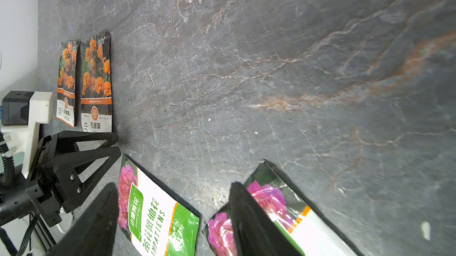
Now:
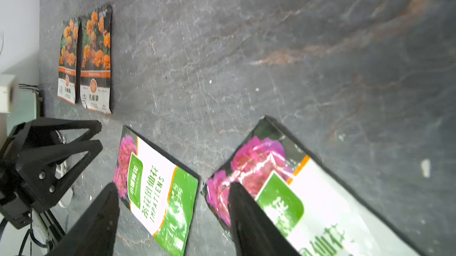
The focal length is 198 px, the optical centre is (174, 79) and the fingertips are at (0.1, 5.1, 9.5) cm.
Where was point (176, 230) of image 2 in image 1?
out of view
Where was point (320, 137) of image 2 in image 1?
[320, 187]
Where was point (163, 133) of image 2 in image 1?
[163, 166]
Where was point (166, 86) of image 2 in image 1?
[165, 119]
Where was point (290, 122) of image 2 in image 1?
[289, 169]
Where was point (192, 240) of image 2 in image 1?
out of view
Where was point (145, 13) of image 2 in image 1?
[143, 44]
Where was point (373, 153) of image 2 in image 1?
[373, 210]
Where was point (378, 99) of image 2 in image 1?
[376, 155]
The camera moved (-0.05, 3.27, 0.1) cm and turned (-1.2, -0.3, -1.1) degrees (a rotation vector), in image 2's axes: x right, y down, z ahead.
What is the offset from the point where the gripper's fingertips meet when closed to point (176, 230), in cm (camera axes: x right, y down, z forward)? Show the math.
Same point in image 1: out of view, so can't triangulate
Depth: about 22.9 cm
Right of the camera: about 0.3 cm
Down from the camera: about 16.3 cm
From the fingertips = (right, down, depth) - fingertips = (0.3, 16.3, 22.9) - (0.1, 5.1, 9.5) = (0.2, 11.2, 13.4) cm
Between the fingers? no
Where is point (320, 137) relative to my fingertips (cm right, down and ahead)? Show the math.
Same point in image 1: (320, 187)
Lens distortion: small
With the camera's turn undone = (320, 187) rotated by (1.2, 0.3, 1.1) degrees = (318, 185)
Disparity in y = 185 - 137 = 48 px
Pixels from centre = 185 - 79 = 106 px
Depth = (focal length * move down - pixels from centre * move ahead) / disparity = (198 * 3.27 - 106 * 0.1) / 48 = (647.46 - 10.6) / 48 = 636.86 / 48 = 13.3 cm
Right of the camera: about 9.9 cm
Down from the camera: about 3.6 cm
From the fingertips = (right, down, depth) - fingertips = (9.9, 3.6, 13.3) - (0.1, 5.1, 9.5) = (9.8, -1.5, 3.8) cm
Between the fingers? no
